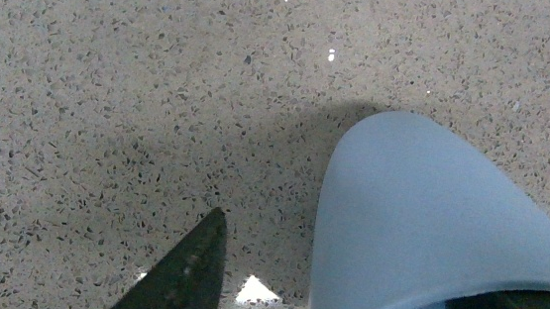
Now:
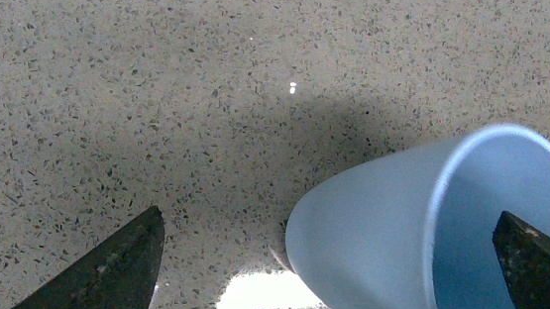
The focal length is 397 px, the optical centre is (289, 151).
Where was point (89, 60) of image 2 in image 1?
[113, 23]
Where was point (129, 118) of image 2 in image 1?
[155, 86]
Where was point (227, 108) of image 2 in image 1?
[261, 76]
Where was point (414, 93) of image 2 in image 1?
[463, 62]
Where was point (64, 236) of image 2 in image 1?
[88, 212]
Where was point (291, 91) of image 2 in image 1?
[330, 58]
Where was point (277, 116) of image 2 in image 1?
[315, 85]
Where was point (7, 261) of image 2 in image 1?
[29, 239]
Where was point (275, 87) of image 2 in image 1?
[313, 54]
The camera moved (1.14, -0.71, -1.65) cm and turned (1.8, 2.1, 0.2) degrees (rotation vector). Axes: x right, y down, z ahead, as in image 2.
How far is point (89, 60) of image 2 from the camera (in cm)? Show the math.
In image 1: (113, 23)
Lens distortion: small
Corrected for the turn = (113, 23) rotated by (-1.8, -2.1, -0.2) degrees = (97, 35)
Disparity in y = 35 − 60 = -25 px
Pixels from centre = 35 − 151 = -116 px
Depth = (focal length × move down − pixels from centre × move ahead) ÷ disparity = (397 × (-0.71) − (-116) × (-1.65)) ÷ (-25) = (-281.87 − 191.4) ÷ (-25) = -473.27 ÷ (-25) = 18.9 cm
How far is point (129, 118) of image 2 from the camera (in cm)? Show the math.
In image 1: (155, 86)
Lens distortion: small
Corrected for the turn = (155, 86) rotated by (-1.8, -2.1, -0.2) degrees = (139, 98)
Disparity in y = 98 − 118 = -20 px
Pixels from centre = 98 − 151 = -53 px
Depth = (focal length × move down − pixels from centre × move ahead) ÷ disparity = (397 × (-0.71) − (-53) × (-1.65)) ÷ (-20) = (-281.87 − 87.45) ÷ (-20) = -369.32 ÷ (-20) = 18.5 cm
